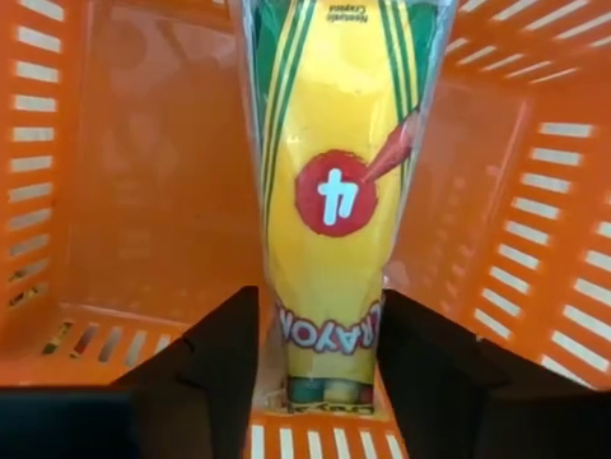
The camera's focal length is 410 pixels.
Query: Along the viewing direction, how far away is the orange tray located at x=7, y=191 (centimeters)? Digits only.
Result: 14.2
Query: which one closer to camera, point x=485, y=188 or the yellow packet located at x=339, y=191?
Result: yellow packet located at x=339, y=191
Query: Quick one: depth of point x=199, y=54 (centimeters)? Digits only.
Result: 16.5
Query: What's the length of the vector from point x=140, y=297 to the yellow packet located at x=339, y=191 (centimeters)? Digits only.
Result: 14.9
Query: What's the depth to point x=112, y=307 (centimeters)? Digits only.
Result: 18.9
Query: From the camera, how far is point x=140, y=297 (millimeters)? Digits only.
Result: 190
